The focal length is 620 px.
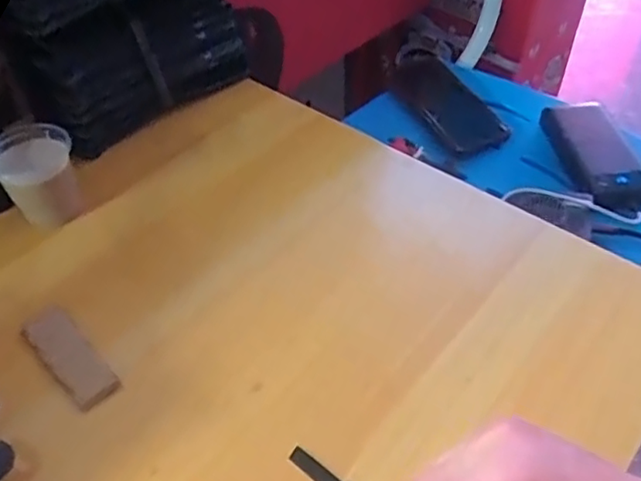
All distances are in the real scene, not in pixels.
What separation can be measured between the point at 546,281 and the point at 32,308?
388 mm

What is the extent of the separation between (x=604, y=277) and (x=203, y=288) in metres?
0.305

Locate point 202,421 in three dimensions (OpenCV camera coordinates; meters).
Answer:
(-0.074, 0.113, 0.390)

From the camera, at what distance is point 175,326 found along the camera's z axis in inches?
17.69

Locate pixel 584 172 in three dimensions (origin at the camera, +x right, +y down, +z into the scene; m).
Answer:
(0.293, -0.075, 0.684)

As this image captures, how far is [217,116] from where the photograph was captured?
0.660 m

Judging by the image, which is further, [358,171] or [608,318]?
[358,171]

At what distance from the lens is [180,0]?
2.170 feet

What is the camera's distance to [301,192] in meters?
0.567

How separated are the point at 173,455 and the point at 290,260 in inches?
7.33

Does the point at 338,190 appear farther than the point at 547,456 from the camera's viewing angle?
Yes

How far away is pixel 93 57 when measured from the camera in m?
0.596

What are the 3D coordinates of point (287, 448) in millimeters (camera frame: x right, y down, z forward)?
(-20, 126, 377)

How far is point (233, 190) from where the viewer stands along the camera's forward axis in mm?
573

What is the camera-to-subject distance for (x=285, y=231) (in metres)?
0.542

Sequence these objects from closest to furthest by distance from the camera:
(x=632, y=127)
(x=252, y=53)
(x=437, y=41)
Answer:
(x=252, y=53), (x=437, y=41), (x=632, y=127)

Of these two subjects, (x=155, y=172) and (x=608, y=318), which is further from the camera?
(x=155, y=172)

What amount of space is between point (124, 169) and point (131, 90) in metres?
0.091

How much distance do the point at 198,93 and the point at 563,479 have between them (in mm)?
589

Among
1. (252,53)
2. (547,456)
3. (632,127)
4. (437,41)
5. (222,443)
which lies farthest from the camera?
(632,127)

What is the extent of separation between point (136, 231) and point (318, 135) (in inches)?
7.66

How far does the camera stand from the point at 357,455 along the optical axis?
372 mm

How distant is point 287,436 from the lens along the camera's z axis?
1.253 feet
